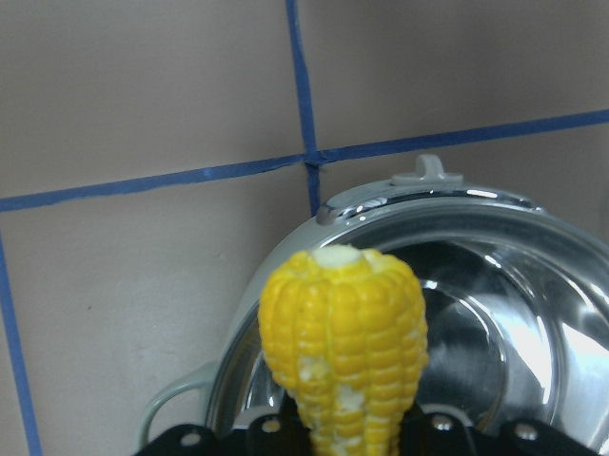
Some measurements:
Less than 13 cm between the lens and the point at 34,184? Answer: no
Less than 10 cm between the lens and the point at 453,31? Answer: no
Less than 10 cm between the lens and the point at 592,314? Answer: no
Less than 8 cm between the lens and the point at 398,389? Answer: no
